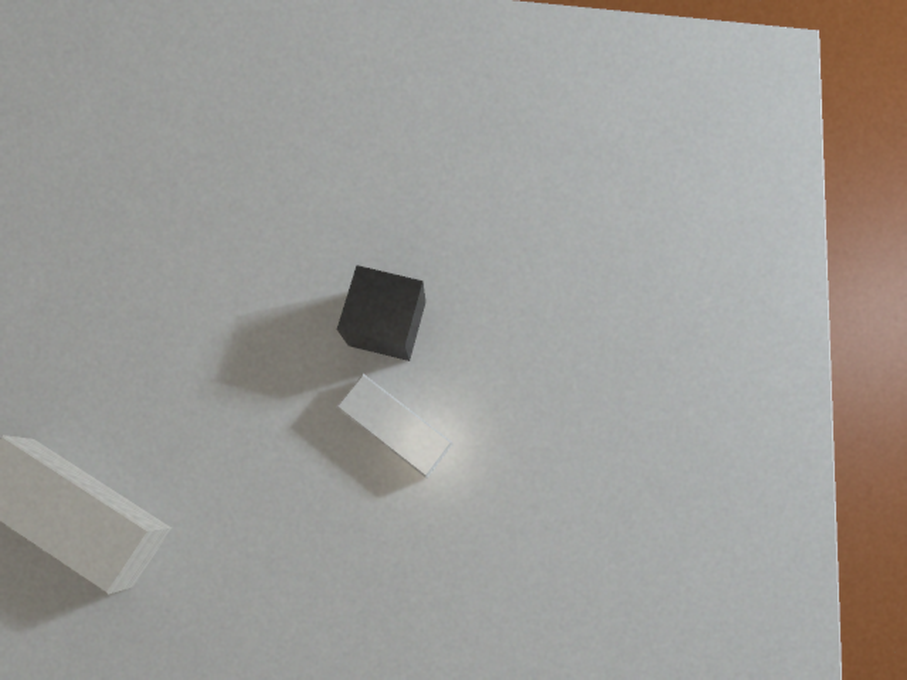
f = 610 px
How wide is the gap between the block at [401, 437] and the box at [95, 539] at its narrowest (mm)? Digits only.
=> 103
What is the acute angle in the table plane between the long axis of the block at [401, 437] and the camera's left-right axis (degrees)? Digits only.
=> 37
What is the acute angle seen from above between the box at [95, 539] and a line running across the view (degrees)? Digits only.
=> 30
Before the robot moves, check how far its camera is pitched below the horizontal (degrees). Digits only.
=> 76
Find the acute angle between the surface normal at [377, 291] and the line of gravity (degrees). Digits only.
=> 0
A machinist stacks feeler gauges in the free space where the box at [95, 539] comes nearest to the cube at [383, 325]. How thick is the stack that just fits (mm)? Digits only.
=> 129
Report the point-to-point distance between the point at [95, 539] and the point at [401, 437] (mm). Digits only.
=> 151
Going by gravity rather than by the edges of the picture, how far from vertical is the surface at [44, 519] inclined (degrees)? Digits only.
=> 90
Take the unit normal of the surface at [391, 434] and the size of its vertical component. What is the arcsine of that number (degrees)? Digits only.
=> 90
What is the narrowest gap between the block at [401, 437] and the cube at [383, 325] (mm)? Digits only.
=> 15
